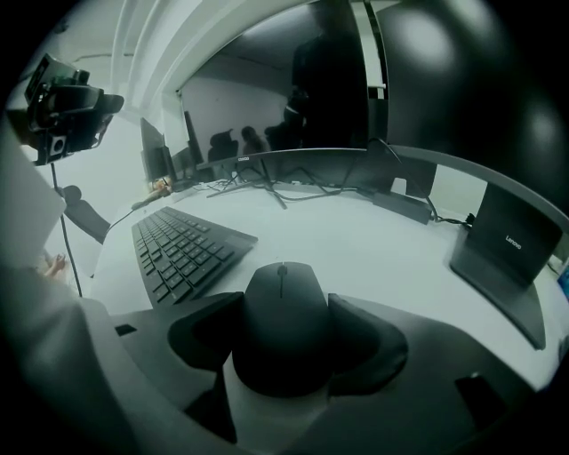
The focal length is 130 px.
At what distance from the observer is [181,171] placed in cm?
83.4

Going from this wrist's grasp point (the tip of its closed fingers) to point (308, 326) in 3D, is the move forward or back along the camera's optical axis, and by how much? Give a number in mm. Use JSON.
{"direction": "back", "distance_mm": 32}

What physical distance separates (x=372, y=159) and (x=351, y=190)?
10.1cm

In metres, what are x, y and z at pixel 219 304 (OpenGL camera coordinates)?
(-0.041, -0.047, -0.071)

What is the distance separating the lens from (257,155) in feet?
1.062

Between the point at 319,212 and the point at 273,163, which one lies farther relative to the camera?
the point at 273,163

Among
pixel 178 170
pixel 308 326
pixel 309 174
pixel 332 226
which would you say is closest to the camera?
pixel 308 326

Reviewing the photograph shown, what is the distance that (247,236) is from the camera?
174mm

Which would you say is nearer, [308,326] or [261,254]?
[308,326]

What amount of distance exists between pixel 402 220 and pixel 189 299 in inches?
13.25

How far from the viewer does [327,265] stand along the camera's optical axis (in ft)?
0.469

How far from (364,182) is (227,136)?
0.421 meters

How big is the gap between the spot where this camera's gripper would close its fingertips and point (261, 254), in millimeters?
66

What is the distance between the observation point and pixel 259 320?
7.8cm

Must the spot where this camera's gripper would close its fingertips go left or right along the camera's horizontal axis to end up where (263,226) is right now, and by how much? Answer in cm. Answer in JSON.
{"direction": "left", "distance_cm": 3.1}

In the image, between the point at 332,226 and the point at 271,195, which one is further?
the point at 271,195

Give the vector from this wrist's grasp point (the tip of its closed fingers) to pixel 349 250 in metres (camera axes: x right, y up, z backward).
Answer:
(0.088, 0.024, -0.053)

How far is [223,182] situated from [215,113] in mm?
347

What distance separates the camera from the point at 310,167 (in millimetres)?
397

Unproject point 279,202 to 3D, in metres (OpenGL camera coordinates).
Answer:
(-0.014, 0.060, -0.313)

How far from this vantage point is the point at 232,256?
14.3cm

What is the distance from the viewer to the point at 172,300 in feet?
0.309

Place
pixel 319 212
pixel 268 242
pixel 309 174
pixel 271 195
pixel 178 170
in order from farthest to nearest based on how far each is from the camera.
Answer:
pixel 178 170
pixel 309 174
pixel 271 195
pixel 319 212
pixel 268 242

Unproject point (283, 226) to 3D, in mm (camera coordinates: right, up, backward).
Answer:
(-4, 2, -224)

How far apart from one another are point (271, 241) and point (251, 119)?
1.010 ft

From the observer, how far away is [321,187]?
0.377 metres

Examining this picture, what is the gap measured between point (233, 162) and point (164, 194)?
0.375 metres
